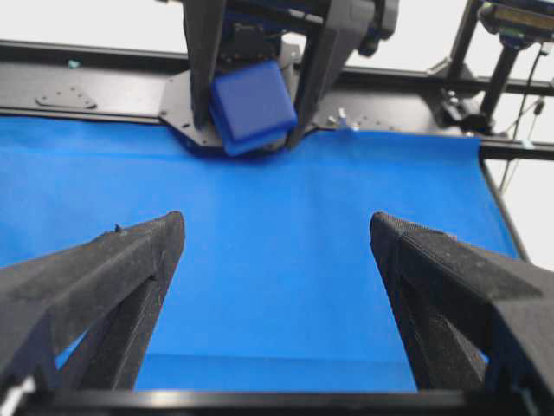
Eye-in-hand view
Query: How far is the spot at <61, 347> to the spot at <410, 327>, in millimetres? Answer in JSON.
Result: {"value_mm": 81}
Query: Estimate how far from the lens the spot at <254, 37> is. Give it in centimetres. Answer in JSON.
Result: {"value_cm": 63.1}
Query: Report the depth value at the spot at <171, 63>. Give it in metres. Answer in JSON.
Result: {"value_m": 0.805}
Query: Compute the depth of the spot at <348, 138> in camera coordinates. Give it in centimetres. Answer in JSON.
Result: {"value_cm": 68.8}
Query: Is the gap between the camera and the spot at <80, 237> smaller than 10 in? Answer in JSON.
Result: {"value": false}
